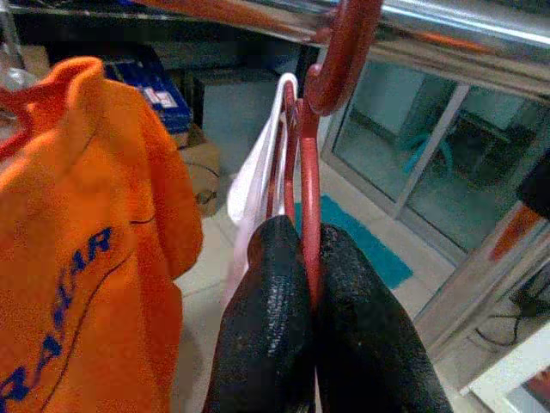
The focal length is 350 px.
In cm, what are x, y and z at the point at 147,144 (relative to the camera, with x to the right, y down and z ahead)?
(-12.0, -5.4, 32.5)

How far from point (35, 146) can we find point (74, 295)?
128 mm

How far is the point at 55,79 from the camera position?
0.648 feet

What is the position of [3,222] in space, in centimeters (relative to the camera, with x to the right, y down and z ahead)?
(-13.3, 1.0, 17.0)

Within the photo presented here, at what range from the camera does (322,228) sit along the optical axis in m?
0.082

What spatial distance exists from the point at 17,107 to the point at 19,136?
1.4cm

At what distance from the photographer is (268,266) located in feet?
0.229

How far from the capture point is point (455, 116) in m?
1.236

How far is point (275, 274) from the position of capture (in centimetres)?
6.8

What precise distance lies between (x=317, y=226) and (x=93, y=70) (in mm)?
195

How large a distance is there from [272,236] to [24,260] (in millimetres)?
179

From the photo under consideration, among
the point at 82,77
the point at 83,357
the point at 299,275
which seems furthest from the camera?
the point at 83,357

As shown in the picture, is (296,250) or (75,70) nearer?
(296,250)

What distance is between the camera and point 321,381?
6.3 centimetres

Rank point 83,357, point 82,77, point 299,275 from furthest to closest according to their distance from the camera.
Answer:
point 83,357 > point 82,77 > point 299,275

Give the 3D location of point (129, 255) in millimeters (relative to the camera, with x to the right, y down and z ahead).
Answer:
(-141, 52, 334)

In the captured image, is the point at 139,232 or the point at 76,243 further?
the point at 139,232

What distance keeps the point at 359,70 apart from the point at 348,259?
0.126 ft

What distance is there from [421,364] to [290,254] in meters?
0.031

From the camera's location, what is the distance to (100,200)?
26.6 cm

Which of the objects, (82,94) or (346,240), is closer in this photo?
(346,240)

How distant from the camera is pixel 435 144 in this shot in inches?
51.92

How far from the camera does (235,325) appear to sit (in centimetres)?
6.2
